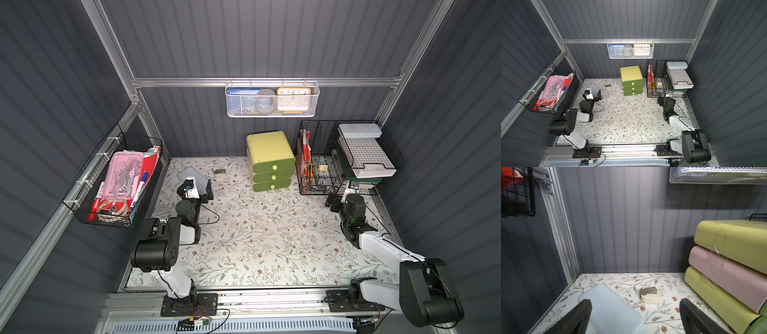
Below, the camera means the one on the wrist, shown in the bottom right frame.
Prompt: Where does the pale blue case at pixel (610, 311) sit laterally compared with the fingertips? Answer in centimetres.
Response: left 6.2

Prompt: Determine the vertical component, in the gripper camera image, of the pale blue case at pixel (610, 311)'s offset from the gripper's pointing line. Answer in centimetres.
Response: down 15.9

Prompt: How far in front of the end effector tip, along its axis, is the pale blue case at pixel (610, 311)? Answer in centimetres. Just the number.
Response: 9.0

